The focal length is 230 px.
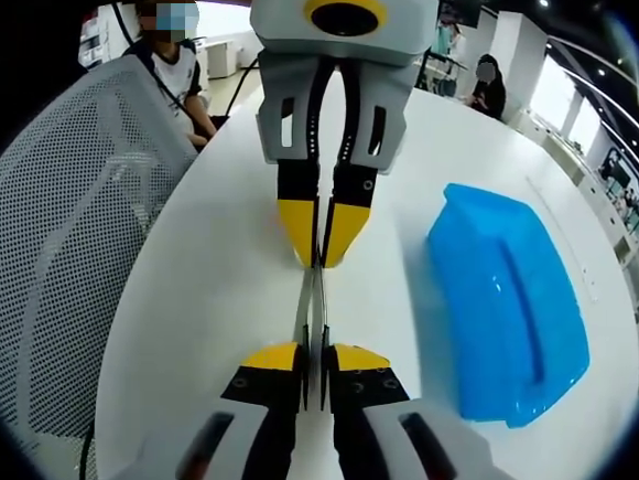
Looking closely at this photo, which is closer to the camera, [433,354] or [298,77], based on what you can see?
[298,77]

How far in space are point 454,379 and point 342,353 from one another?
89 mm

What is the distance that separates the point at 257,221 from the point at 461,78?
2750mm

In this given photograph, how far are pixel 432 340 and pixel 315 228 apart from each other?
105 mm

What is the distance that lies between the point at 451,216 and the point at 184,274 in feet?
0.625

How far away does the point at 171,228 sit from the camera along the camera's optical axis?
164 mm

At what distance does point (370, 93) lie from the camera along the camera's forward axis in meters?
0.099

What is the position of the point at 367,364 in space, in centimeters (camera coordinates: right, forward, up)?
(1.9, 8.3, -5.0)

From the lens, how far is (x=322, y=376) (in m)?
0.113

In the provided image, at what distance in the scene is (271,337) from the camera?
12.4cm

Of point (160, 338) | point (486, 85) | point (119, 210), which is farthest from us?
point (486, 85)

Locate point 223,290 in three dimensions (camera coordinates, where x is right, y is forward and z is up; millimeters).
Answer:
(-62, 139, -33)

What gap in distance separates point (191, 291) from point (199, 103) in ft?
2.921

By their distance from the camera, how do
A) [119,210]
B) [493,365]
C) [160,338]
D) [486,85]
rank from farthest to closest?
[486,85] > [119,210] > [160,338] > [493,365]

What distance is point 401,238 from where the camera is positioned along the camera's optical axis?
182 mm

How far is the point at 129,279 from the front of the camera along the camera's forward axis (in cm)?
13.0

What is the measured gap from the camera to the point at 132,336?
0.106 metres

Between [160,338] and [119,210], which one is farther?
[119,210]

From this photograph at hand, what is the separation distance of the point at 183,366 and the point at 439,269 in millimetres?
187

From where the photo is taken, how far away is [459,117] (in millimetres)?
476

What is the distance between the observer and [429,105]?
18.93 inches

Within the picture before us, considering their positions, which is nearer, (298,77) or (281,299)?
(298,77)

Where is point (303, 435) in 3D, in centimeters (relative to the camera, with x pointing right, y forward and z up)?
(-0.8, 9.0, -10.2)
